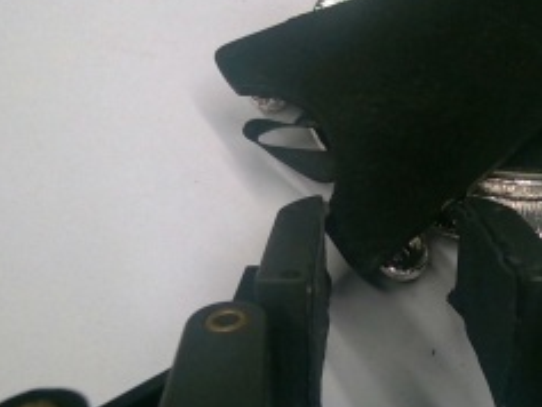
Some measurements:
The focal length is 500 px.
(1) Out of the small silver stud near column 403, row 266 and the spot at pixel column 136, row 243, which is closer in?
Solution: the small silver stud near column 403, row 266
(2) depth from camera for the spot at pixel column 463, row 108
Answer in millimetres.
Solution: ~97 millimetres
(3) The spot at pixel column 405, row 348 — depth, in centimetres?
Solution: ~10.4 centimetres
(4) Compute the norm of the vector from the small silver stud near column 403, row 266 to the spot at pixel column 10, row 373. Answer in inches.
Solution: ~3.6 inches
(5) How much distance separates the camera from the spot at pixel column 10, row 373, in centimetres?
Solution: ~12.0 centimetres
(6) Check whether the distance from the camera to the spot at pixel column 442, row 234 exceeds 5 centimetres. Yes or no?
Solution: yes
